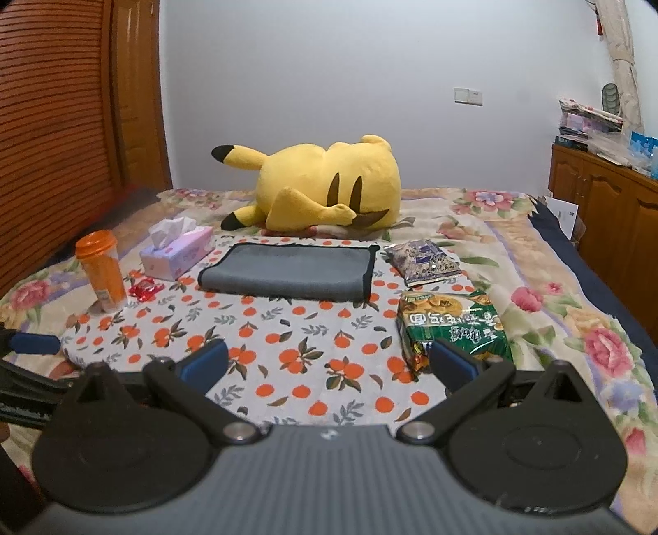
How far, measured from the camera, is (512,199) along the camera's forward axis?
0.932m

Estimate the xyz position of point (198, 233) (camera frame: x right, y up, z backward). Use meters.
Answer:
(-0.286, 0.081, -0.617)

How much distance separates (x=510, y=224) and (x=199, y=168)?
1928 millimetres

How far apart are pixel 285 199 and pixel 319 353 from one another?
0.411 meters

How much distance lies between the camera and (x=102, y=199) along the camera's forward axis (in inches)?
33.76

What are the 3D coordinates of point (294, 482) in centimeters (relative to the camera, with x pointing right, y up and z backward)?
(-0.6, -3.6, -4.2)

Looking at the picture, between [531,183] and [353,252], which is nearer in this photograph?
[353,252]

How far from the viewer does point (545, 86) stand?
125.8 cm

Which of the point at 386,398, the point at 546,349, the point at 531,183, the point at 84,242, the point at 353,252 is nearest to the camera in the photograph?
the point at 386,398

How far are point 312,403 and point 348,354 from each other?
9.0cm

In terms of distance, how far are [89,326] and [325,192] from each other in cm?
61.3

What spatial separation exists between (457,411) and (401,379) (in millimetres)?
298

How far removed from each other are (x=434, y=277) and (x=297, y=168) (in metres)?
0.438

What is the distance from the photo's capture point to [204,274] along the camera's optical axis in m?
0.512

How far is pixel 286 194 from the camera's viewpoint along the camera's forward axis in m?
0.672

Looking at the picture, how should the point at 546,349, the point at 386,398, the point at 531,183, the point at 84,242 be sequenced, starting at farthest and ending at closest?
the point at 531,183, the point at 84,242, the point at 546,349, the point at 386,398

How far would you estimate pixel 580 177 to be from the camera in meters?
1.174

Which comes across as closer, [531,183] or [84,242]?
[84,242]

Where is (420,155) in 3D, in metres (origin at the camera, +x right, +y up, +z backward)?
(0.532, 0.682, -1.667)

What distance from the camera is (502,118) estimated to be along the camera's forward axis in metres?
1.442

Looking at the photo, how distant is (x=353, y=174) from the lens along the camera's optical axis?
0.721 metres

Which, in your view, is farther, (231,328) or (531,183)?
(531,183)

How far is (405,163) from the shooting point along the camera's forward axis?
5.597ft
